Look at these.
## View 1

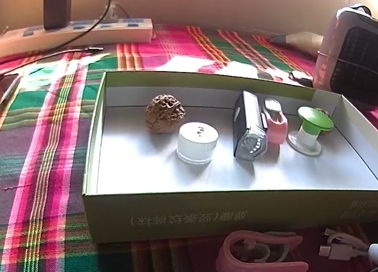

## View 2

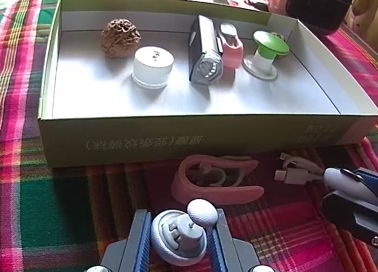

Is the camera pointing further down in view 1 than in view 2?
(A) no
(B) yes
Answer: A
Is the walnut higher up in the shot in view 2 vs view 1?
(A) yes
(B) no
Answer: A
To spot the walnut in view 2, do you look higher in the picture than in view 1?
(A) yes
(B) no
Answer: A
